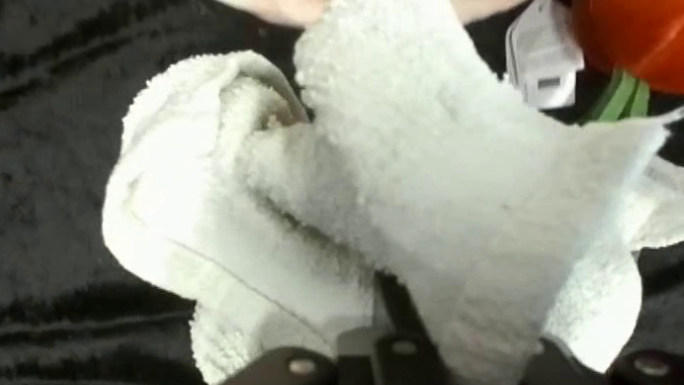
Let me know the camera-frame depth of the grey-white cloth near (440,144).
166 mm

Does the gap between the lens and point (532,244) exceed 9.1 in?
Nope

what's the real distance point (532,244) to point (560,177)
17 mm

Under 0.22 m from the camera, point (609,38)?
Nope

